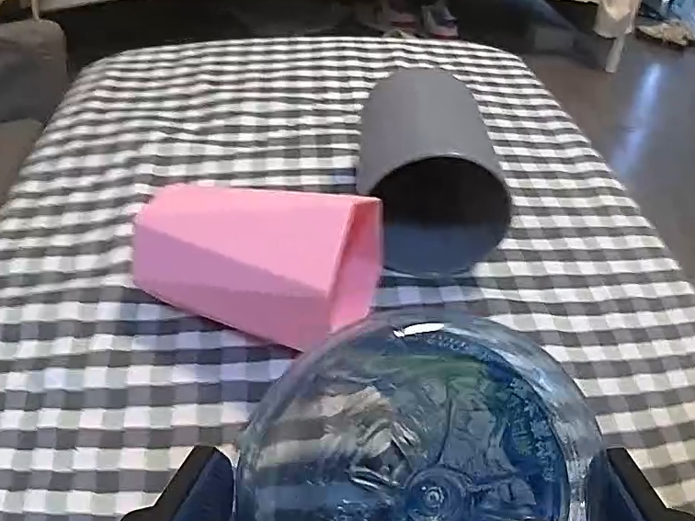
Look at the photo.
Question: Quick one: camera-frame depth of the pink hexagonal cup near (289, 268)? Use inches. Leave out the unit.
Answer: 7.8

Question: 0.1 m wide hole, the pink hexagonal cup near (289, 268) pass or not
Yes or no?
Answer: yes

